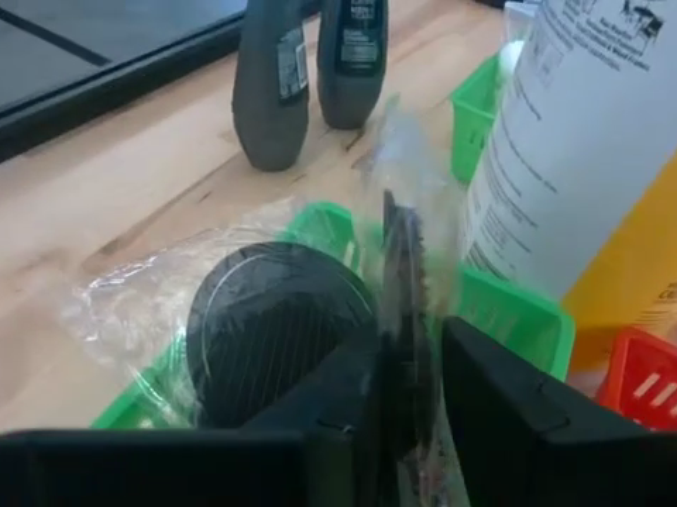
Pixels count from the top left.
1. Say how far pixel (x=138, y=169) is from the green tray at pixel (x=516, y=304). Measure in m. Round it.
Approximately 0.23 m.
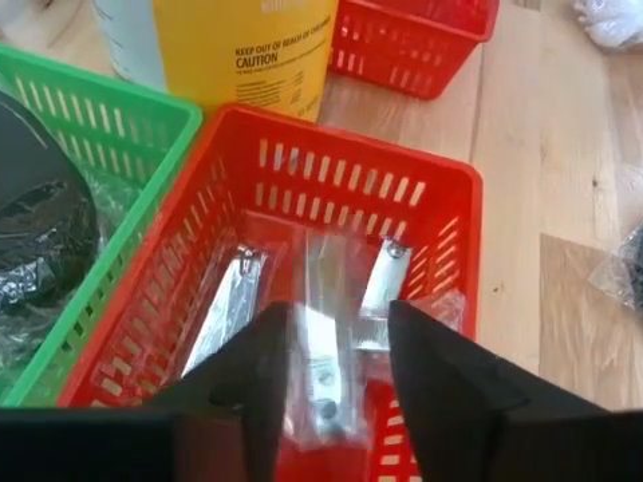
2. Say how far the green tray at pixel (x=162, y=114) is from pixel (x=631, y=78). Measure in m. Round it.
Approximately 0.34 m.
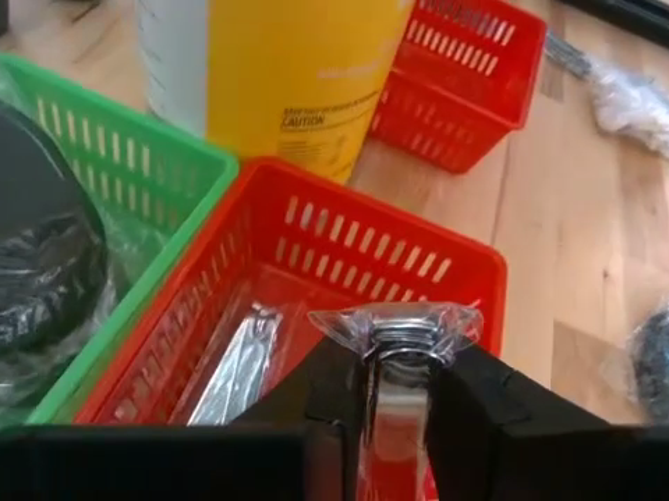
3. Say how far pixel (x=365, y=258) is from the green tray at pixel (x=127, y=153). Measure in m. Round it.
Approximately 0.11 m.
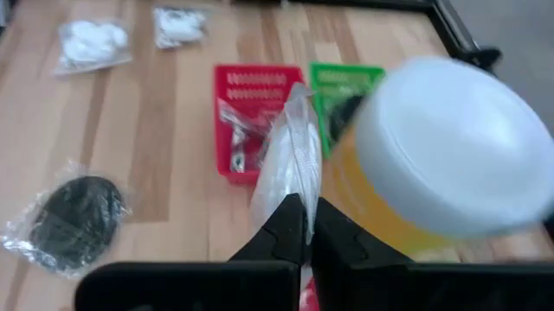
4. Say how far pixel (x=530, y=160) is from the white packet at pixel (x=287, y=169). Measure in m. Round it.
Approximately 0.12 m.
